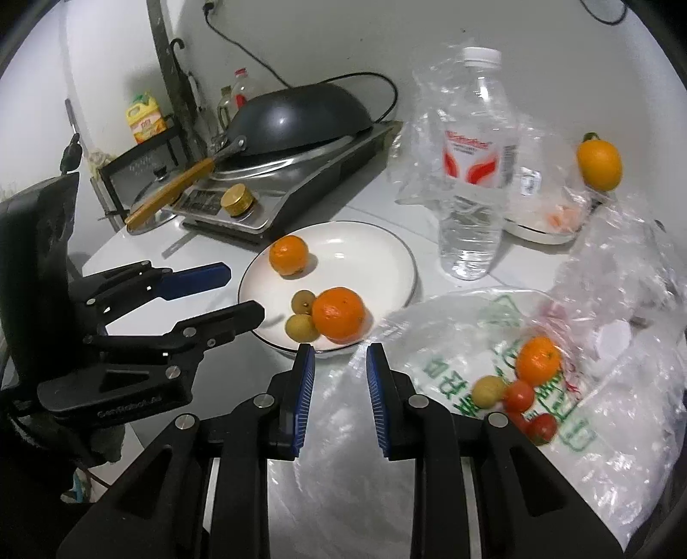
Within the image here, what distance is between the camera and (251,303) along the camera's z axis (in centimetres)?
14.6

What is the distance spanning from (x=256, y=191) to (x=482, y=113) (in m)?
0.275

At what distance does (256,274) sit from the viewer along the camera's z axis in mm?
280

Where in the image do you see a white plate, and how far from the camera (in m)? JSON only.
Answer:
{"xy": [365, 253], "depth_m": 0.291}

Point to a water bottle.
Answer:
[474, 172]

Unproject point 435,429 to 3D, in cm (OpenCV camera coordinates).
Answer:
(2.8, 4.3, 6.4)

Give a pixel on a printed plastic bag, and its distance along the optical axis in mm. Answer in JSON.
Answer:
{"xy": [472, 344], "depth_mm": 199}

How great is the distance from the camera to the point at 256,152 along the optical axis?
0.383 meters

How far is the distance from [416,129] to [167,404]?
0.356m

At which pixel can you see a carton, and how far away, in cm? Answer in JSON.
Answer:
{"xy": [144, 116], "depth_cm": 64.9}

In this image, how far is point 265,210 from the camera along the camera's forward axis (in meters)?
0.289

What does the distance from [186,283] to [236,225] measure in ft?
0.495

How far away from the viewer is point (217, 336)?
0.127m

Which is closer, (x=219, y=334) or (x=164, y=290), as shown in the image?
(x=219, y=334)

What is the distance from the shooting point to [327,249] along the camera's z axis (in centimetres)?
31.0

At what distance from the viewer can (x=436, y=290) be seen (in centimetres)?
25.8

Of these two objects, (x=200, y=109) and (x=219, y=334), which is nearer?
(x=219, y=334)

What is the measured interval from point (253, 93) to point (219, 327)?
678 millimetres

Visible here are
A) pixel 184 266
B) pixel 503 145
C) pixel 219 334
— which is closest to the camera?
pixel 219 334

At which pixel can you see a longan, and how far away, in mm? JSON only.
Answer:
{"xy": [487, 391], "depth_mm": 156}

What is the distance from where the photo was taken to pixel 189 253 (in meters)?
0.393

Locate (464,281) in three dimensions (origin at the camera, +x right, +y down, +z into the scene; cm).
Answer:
(13.4, 0.0, 26.1)
